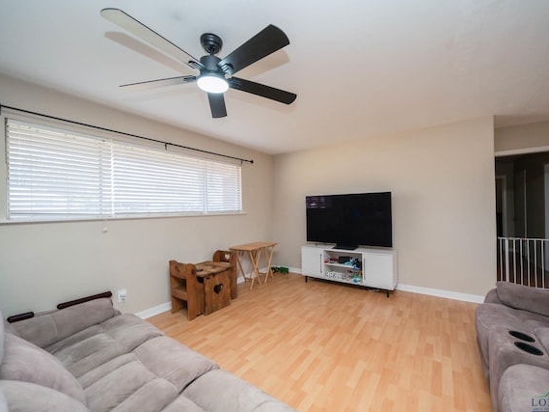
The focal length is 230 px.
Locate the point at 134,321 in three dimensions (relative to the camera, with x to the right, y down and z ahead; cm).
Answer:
(-107, 89, 188)

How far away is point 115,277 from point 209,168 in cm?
187

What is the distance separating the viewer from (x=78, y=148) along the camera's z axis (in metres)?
2.46

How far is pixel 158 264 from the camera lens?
3016mm

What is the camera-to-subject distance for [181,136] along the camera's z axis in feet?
10.8

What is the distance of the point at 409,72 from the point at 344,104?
709 millimetres

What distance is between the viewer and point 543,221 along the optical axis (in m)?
3.96

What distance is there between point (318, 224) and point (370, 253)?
100 cm

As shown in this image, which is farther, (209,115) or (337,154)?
(337,154)

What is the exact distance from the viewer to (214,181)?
3.78 m

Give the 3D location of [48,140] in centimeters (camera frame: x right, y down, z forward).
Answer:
(-207, -61, 230)

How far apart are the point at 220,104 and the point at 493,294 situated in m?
2.83

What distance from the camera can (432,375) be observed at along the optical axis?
1.68 metres

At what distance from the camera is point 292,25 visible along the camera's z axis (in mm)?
1446

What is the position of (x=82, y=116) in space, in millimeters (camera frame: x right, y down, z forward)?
(-1910, -900, 2476)

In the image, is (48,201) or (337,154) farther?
(337,154)

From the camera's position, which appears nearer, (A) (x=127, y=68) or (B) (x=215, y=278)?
(A) (x=127, y=68)

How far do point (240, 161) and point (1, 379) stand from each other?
3.58 meters

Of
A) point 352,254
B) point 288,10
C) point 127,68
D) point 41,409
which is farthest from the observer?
point 352,254

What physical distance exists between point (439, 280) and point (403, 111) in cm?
233

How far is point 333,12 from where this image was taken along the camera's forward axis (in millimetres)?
1331

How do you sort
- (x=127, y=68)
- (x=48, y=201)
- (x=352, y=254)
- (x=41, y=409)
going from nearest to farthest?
(x=41, y=409)
(x=127, y=68)
(x=48, y=201)
(x=352, y=254)

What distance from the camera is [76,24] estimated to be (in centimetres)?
150
